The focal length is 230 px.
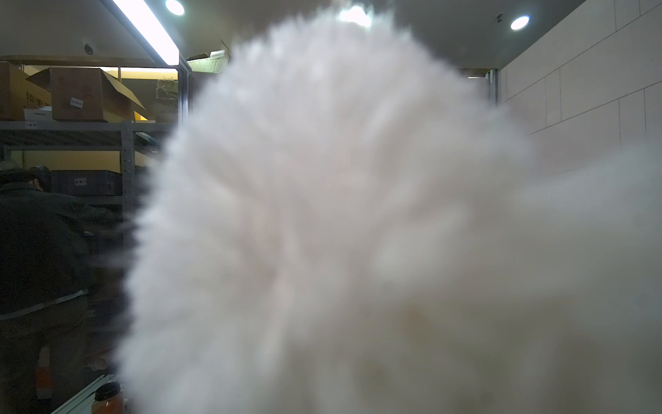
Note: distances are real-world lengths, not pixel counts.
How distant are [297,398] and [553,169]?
874mm

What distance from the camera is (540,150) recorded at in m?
0.66

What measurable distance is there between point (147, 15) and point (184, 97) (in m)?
0.21

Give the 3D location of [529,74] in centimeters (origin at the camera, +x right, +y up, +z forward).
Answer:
(63.2, 41.8, 69.7)

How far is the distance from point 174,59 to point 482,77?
1017 millimetres

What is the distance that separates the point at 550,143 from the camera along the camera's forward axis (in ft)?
2.08

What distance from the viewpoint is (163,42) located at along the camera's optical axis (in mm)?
613

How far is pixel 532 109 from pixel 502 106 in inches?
4.54

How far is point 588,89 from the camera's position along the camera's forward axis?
0.56m

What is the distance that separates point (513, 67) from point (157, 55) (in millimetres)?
1077

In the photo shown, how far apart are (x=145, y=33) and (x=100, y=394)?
0.81 m

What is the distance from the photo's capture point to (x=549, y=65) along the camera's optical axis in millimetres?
644

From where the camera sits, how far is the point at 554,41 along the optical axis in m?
0.63

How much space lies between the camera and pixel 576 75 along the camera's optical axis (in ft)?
1.90

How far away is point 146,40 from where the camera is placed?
58.6cm

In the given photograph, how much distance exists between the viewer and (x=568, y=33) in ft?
1.97

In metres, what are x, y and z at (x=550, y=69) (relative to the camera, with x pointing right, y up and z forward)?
(0.638, 0.398, 0.641)

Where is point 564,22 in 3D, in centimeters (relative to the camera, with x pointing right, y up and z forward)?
(64.3, 49.1, 61.0)
